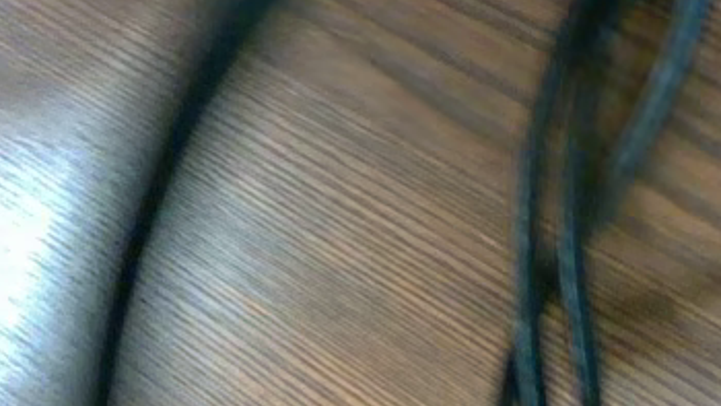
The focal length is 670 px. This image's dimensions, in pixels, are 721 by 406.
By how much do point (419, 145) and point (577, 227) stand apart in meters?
0.039

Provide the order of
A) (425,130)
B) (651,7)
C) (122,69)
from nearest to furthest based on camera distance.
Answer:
(651,7) < (425,130) < (122,69)

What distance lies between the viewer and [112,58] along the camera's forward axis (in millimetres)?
183

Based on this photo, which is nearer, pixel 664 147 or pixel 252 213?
pixel 664 147

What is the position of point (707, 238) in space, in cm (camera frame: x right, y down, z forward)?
(7.0, 0.7, 12.7)

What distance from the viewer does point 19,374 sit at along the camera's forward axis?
204mm

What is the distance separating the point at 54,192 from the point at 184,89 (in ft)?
0.169

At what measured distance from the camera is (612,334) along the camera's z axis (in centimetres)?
13.5

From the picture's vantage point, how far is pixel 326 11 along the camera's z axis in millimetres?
158

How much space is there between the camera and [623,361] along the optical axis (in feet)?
0.442

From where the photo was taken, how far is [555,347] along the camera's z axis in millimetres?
140

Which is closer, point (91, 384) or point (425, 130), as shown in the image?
point (425, 130)

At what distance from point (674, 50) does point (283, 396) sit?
0.394 feet

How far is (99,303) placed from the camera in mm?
190

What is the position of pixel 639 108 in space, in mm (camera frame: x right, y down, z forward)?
(56, -19, 131)

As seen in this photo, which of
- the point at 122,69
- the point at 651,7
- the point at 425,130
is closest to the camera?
the point at 651,7

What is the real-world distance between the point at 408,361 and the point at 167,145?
0.082 meters

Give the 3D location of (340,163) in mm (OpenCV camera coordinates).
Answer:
(-4, -9, 158)

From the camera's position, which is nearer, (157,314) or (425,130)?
(425,130)

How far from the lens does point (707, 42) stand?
0.126 metres

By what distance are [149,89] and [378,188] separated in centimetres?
6.7

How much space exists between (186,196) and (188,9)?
0.046m

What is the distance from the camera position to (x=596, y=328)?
0.448 feet
